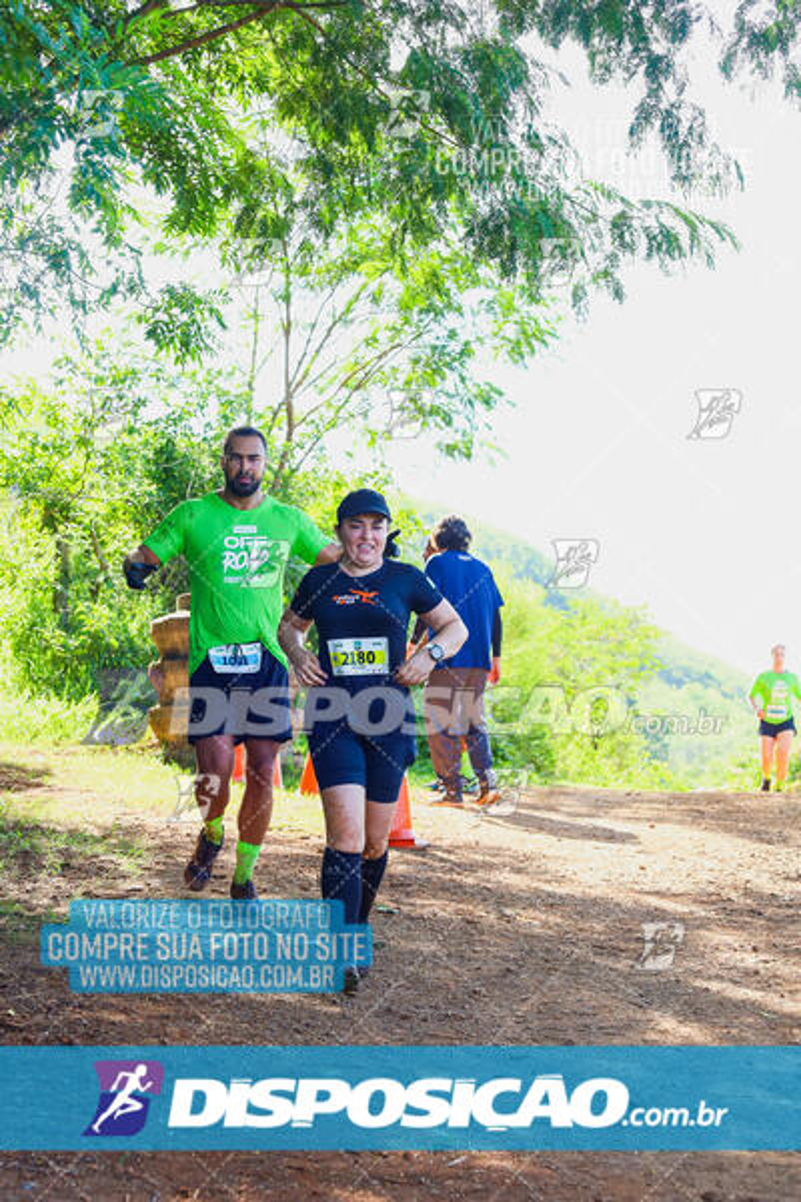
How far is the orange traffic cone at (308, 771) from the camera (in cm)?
1007.0
